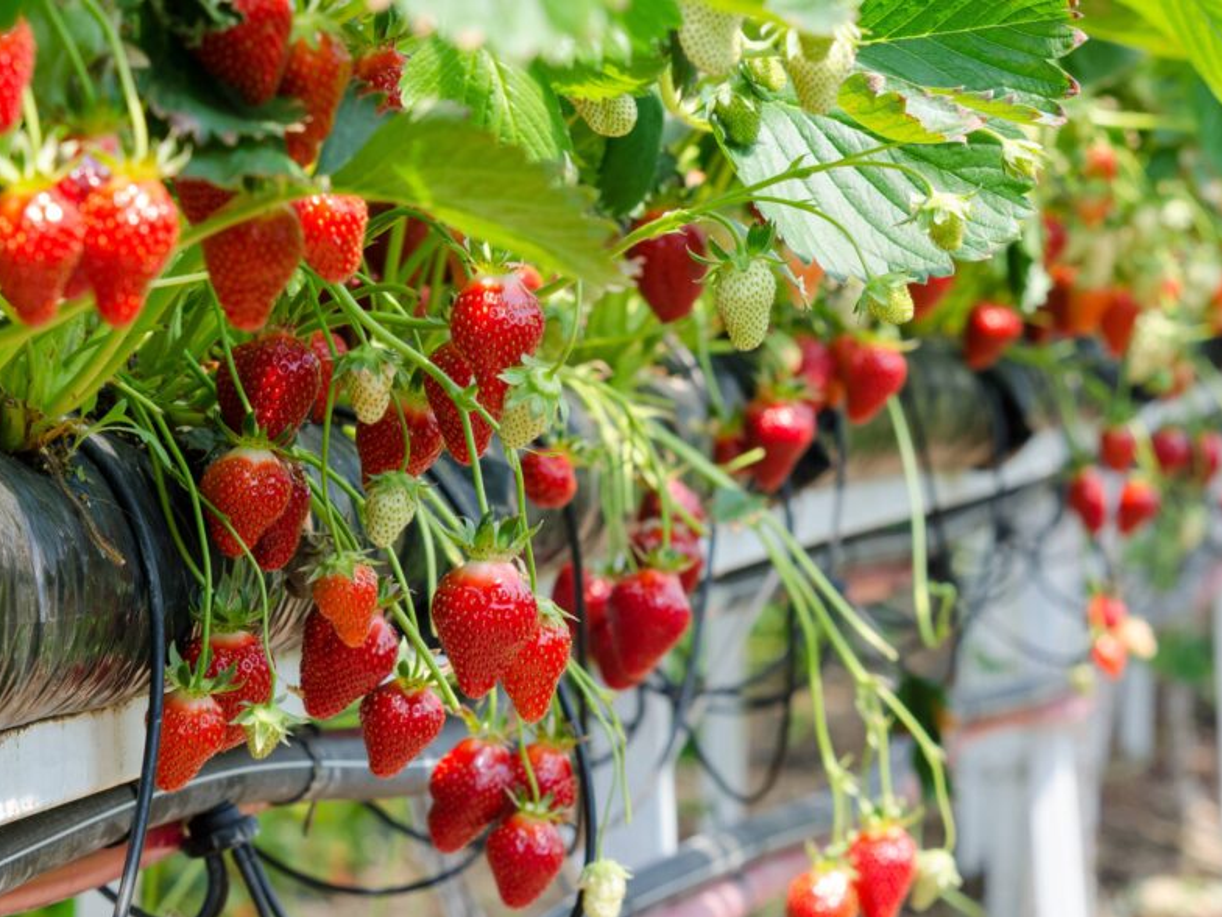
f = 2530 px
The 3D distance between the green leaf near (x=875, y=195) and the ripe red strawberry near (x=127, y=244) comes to 29.8 cm.
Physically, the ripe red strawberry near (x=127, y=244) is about 3.9 cm in length.
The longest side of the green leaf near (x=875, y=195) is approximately 9.8 cm.
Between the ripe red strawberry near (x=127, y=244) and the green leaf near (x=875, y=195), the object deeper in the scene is the green leaf.
